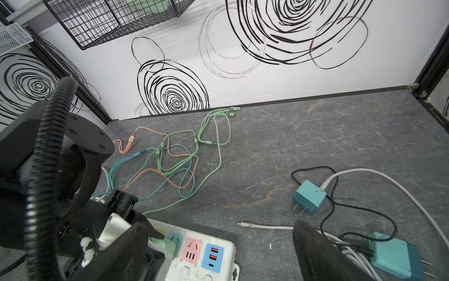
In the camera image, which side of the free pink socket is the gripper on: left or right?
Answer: Right
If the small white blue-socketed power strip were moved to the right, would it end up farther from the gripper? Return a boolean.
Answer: False
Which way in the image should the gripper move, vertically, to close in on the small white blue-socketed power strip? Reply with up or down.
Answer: Down
